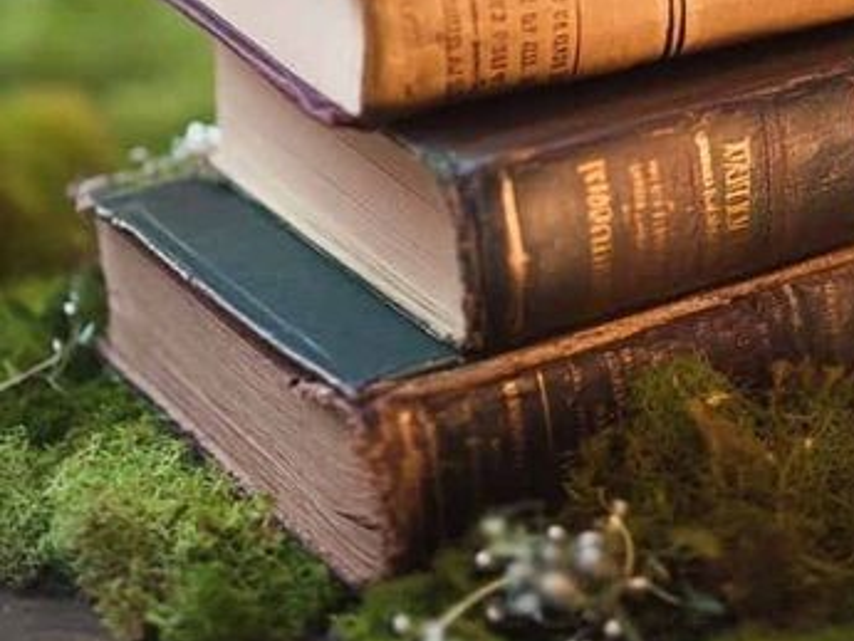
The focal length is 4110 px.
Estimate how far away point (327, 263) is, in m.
0.904
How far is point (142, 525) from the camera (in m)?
0.879
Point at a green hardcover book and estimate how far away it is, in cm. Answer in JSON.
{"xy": [392, 379], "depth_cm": 84.7}
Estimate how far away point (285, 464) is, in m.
0.876
